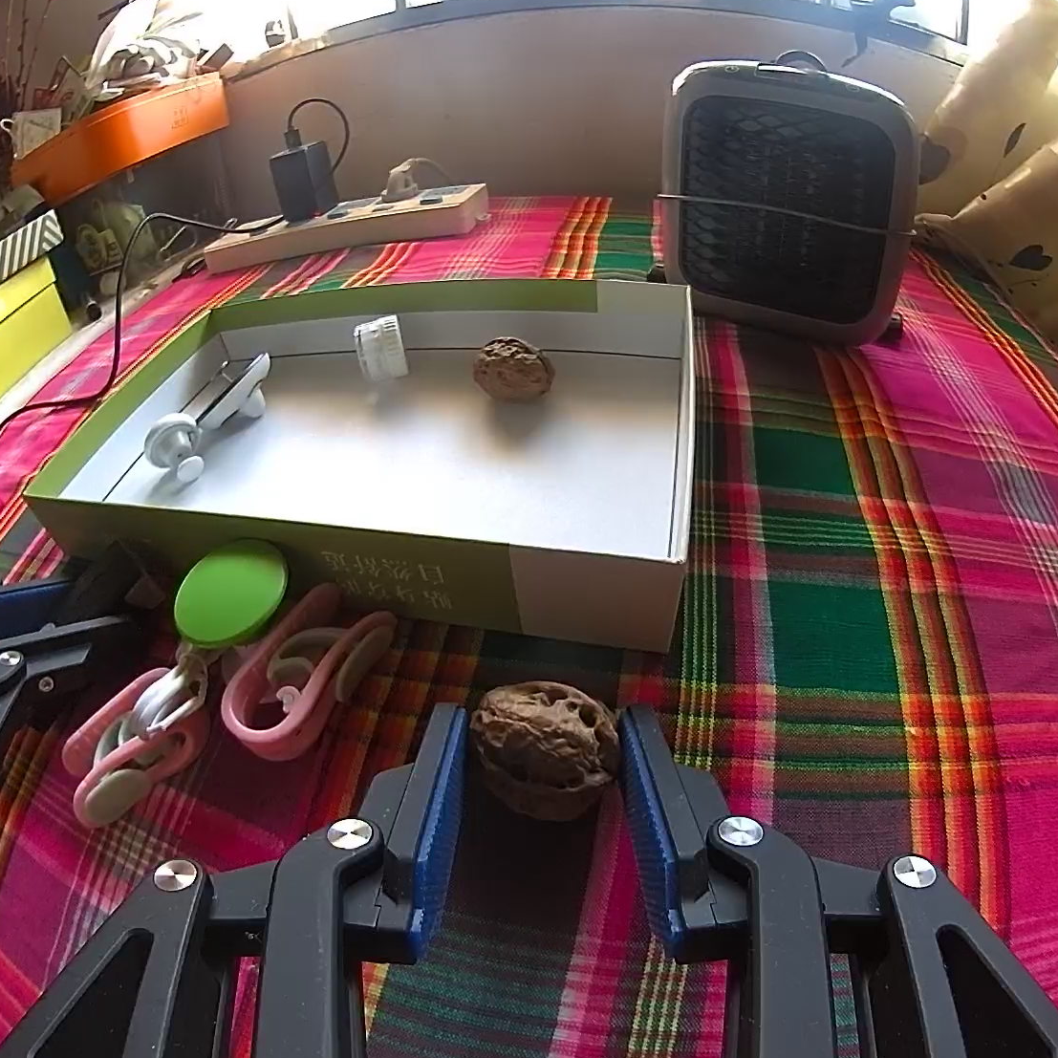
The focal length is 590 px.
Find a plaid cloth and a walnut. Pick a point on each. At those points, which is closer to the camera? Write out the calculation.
Plaid cloth: pixel (958, 637), depth ≈ 13.7 cm
Walnut: pixel (549, 749), depth ≈ 10.6 cm
Compare the depths: 10.6 < 13.7
Closer to the camera: walnut
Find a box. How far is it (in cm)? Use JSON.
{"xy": [447, 504], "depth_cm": 18.4}
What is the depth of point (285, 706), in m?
0.124
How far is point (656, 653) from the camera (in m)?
0.145
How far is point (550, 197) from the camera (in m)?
0.446
